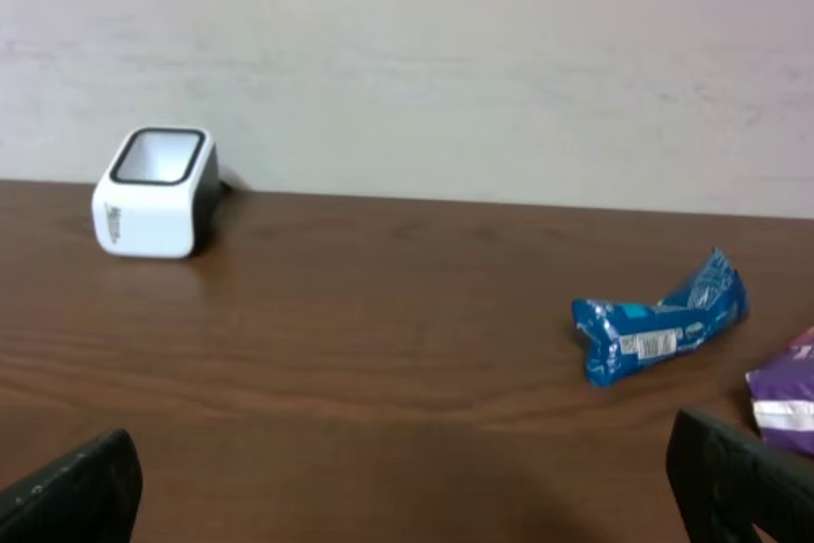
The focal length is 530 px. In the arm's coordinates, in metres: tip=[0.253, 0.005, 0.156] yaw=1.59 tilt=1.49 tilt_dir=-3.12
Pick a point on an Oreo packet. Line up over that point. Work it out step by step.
Oreo packet: at (642, 334)
Spot straight below the gripper: below the image
Offset right in the image ≈ 0.175 m
Offset up in the image ≈ 0.232 m
Image right, in the arm's axes = (cos(yaw), sin(yaw)) = (cos(1.59), sin(1.59)) = (-0.019, 1.000)
Image up, in the arm's axes = (-sin(yaw), cos(yaw)) = (-1.000, -0.019)
Move = offset right × image right + offset up × image up = 0.175 × (-0.019, 1.000) + 0.232 × (-1.000, -0.019) = (-0.235, 0.171) m
Target = tip + move = (0.253, 0.005) + (-0.235, 0.171) = (0.018, 0.176) m
Distance to move = √((-0.235)² + 0.171²) = 0.291 m
Lined up to begin with (within 0.02 m)? 0.291 ≥ 0.02, so no
